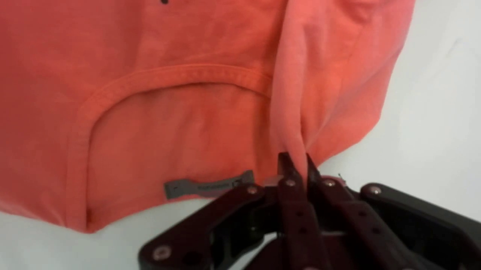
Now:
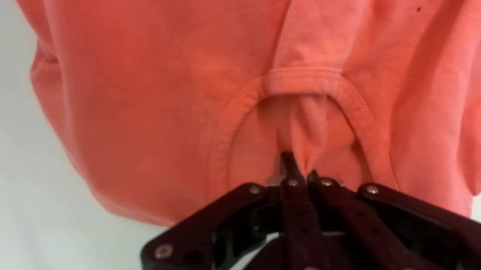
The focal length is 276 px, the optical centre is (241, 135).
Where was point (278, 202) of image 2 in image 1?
on the gripper
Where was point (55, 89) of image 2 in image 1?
out of view
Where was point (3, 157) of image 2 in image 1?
out of view
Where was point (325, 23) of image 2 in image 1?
[220, 37]
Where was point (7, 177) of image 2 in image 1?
out of view
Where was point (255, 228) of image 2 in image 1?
on the gripper
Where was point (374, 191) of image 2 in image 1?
on the gripper
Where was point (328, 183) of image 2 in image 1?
on the gripper
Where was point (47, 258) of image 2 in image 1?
out of view
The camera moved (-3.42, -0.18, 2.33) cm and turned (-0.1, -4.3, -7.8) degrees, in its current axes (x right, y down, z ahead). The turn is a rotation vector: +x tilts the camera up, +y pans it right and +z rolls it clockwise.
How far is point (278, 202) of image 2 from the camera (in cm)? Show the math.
In image 1: it moves with the camera, so can't triangulate
Depth by eye ≈ 12.1 cm
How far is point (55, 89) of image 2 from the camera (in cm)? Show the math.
In image 1: out of view, so can't triangulate
Depth by eye ≈ 16.1 cm
